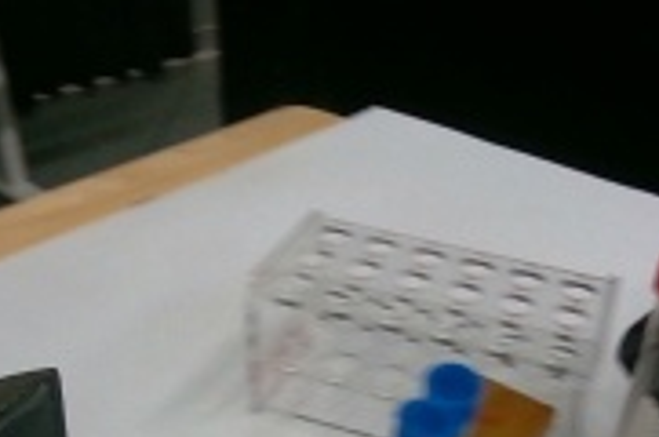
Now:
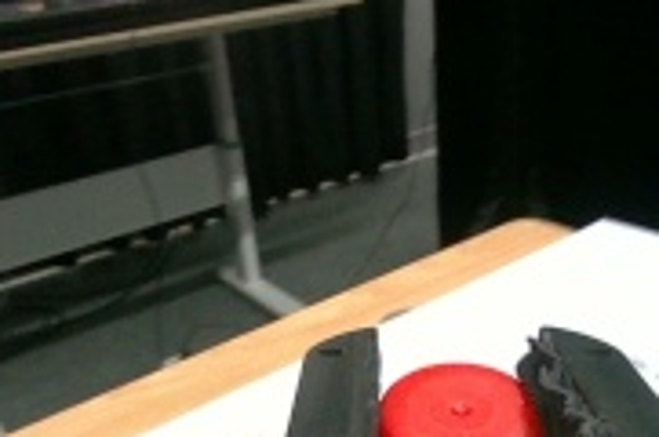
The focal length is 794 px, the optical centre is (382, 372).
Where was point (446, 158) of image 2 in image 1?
[228, 53]
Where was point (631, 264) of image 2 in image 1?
[404, 151]
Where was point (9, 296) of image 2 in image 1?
out of view
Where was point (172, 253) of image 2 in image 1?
out of view
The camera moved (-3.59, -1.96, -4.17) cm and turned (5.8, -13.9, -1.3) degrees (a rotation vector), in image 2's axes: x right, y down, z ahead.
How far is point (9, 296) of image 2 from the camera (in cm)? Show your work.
Match in image 1: out of view, so can't triangulate
Estimated depth ≈ 216.1 cm
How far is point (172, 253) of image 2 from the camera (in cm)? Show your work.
Match in image 1: out of view, so can't triangulate
Estimated depth ≈ 239.7 cm
